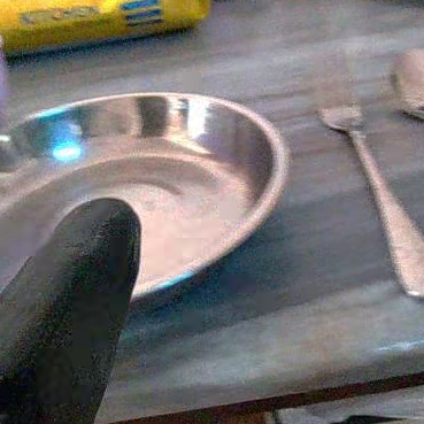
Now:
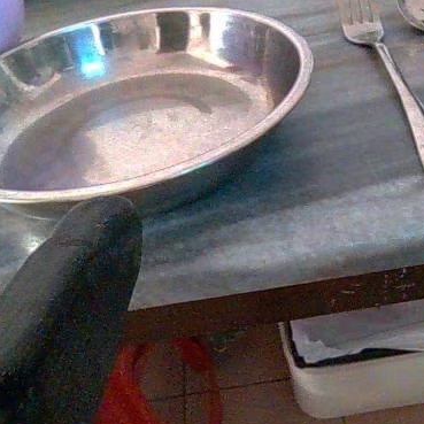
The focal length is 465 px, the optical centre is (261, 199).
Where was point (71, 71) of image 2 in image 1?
[47, 156]
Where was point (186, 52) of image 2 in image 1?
[165, 136]
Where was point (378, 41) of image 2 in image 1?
[357, 129]
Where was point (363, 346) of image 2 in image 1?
[348, 414]
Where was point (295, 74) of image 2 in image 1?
[272, 169]
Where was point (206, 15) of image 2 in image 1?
[185, 101]
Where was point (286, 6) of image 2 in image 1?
[268, 84]
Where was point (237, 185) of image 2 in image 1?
[208, 287]
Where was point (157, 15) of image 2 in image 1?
[137, 99]
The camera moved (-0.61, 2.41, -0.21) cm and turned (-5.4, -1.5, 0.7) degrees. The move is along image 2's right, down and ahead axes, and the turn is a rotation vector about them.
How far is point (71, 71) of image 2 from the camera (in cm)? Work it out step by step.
In image 1: (47, 156)
Lens distortion: small
With the camera's turn undone = (47, 156) rotated by (5.4, 1.5, -0.7) degrees = (58, 115)
Parallax in y = 115 - 71 = 44 px
Pixels from centre = 115 - 199 = -84 px
Depth = (focal length × move down - pixels from centre × move ahead) / parallax = (465 × 2.41 - (-84) × (-0.21)) / 44 = (1120.65 - 17.64) / 44 = 1103.01 / 44 = 25.1 cm
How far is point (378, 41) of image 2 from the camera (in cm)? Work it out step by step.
In image 1: (357, 129)
Lens distortion: small
With the camera's turn undone = (357, 129) rotated by (5.4, 1.5, -0.7) degrees = (371, 82)
Parallax in y = 82 - 41 = 41 px
Pixels from centre = 82 - 199 = -117 px
Depth = (focal length × move down - pixels from centre × move ahead) / parallax = (465 × 2.41 - (-117) × (-0.21)) / 41 = (1120.65 - 24.57) / 41 = 1096.08 / 41 = 26.7 cm
